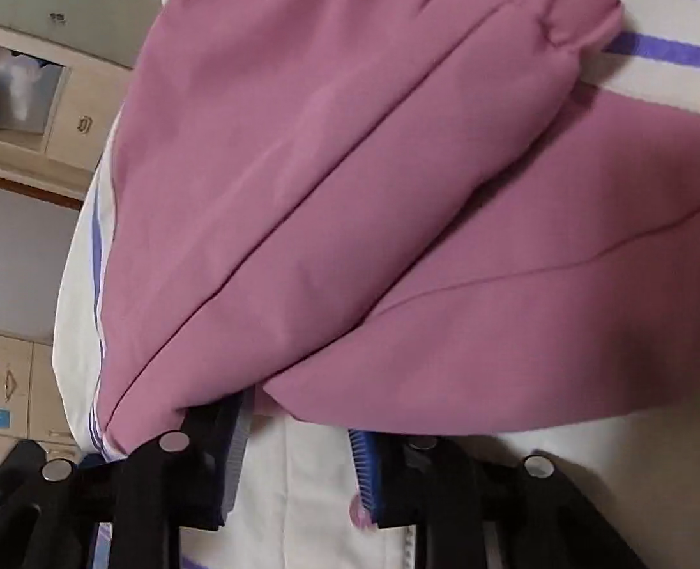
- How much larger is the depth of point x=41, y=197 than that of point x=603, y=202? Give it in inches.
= 63.1
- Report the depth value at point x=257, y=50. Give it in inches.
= 3.4
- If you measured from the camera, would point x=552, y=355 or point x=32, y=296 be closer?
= point x=552, y=355
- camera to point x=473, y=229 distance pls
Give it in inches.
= 3.1
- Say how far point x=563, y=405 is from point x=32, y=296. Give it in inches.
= 86.5
